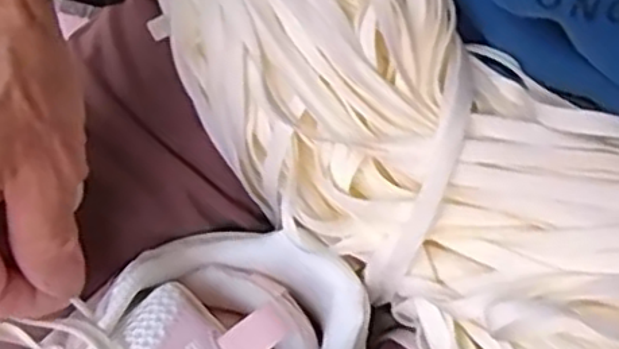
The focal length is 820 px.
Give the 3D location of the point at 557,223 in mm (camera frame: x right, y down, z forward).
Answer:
(90, 17, 289)

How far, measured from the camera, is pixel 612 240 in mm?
280

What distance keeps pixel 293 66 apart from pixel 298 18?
1.8 cm

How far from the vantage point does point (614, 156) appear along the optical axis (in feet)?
0.944

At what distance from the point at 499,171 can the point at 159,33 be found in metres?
0.153

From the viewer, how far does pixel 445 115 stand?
299 millimetres

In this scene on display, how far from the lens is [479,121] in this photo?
0.984 ft

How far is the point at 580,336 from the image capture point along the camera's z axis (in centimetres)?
27.9

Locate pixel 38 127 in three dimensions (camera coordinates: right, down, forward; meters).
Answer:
(-0.084, -0.015, 0.261)

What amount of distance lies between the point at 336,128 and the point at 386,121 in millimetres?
20

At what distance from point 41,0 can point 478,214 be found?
0.169 meters

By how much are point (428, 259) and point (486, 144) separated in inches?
2.10

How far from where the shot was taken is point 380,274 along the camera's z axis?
0.327 m

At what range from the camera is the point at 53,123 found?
264 mm

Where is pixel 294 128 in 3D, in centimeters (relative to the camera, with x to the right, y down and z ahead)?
(-0.5, -1.8, 31.9)

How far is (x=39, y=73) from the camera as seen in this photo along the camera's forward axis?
258 millimetres

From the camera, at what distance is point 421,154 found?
0.299 m
